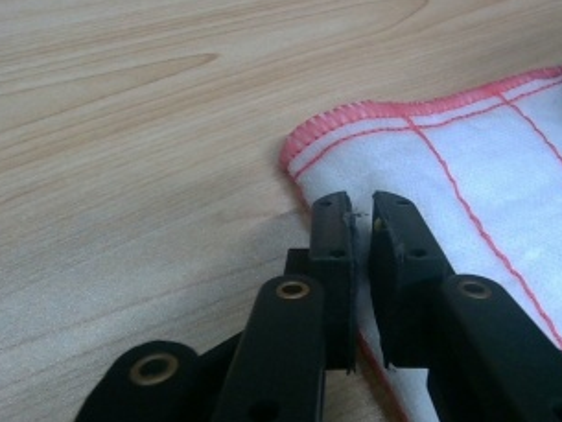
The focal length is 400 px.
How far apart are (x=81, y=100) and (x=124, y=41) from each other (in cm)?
2.8

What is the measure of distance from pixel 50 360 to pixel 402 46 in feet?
0.49

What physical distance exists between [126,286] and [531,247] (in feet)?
0.34

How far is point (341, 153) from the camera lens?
0.10 metres

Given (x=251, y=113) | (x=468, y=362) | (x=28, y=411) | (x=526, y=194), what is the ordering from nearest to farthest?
(x=468, y=362) → (x=28, y=411) → (x=526, y=194) → (x=251, y=113)

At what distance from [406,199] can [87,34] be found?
0.12 metres

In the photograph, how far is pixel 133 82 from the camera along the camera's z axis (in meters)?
0.13

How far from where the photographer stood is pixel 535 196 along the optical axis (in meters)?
0.11

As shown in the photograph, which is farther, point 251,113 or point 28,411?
point 251,113

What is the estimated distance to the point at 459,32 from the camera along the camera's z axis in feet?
0.53

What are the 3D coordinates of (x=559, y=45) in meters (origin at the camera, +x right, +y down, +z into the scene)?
(0.123, -0.074, 0.164)

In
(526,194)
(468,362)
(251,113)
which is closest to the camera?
(468,362)

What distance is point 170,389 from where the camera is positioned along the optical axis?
5.6cm

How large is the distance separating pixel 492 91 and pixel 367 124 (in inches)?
2.45

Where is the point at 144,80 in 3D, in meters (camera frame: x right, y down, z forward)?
(-0.043, -0.042, 0.133)

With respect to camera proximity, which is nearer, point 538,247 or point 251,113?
point 538,247

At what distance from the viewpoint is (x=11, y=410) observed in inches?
3.49

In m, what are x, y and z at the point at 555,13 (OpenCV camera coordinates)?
(0.129, -0.093, 0.175)

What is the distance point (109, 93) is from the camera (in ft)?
0.42

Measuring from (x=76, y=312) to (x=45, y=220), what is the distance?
0.03 meters

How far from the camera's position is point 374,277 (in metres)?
0.09

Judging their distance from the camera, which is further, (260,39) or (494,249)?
(260,39)

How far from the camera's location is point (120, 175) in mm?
116
